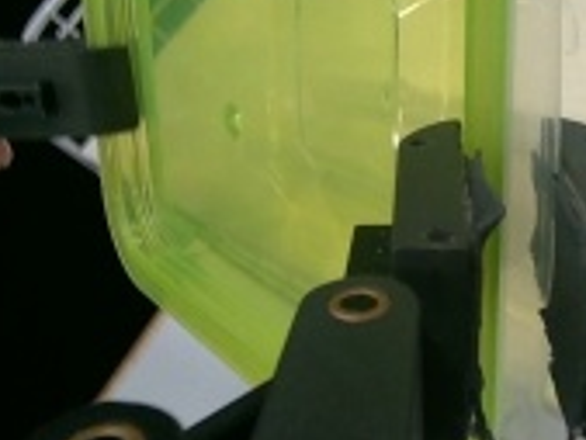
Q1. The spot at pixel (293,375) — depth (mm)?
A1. 63 millimetres

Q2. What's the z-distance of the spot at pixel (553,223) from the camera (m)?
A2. 0.088 metres

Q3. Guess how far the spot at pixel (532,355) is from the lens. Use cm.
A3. 10.0 centimetres

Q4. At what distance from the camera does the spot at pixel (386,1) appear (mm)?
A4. 166 millimetres

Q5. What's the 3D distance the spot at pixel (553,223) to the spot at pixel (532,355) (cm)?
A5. 2.2 centimetres

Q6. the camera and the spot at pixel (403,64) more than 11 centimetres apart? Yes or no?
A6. Yes

